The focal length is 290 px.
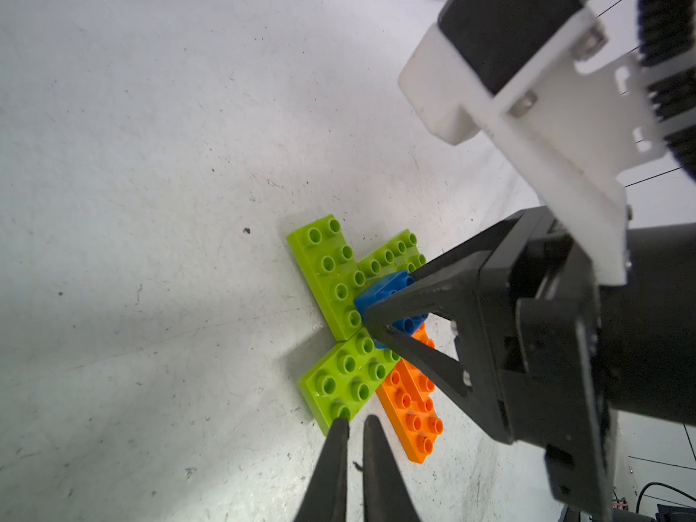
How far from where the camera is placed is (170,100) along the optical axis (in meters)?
0.144

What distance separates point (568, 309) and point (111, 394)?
0.482 feet

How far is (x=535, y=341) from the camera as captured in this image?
0.075 meters

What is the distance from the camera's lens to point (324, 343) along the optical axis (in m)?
0.171

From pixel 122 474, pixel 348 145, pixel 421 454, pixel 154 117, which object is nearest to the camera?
pixel 122 474

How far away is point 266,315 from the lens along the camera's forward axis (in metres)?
0.151

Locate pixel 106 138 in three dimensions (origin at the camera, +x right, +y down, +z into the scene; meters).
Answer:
(-0.102, -0.048, 0.122)

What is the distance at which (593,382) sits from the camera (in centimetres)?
7.7

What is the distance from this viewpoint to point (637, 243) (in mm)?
90

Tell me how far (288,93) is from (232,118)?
51 mm

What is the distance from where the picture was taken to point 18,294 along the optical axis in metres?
0.095

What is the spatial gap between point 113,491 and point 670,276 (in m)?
0.184

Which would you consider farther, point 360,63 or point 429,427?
point 360,63

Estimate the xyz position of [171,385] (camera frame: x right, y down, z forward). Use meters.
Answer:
(-0.072, 0.047, 0.117)

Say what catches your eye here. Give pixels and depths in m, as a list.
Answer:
- orange stem [409,415]: 0.186 m

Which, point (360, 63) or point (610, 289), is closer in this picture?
point (610, 289)

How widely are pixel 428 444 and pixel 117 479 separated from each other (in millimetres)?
165

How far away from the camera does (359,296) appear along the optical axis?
170mm
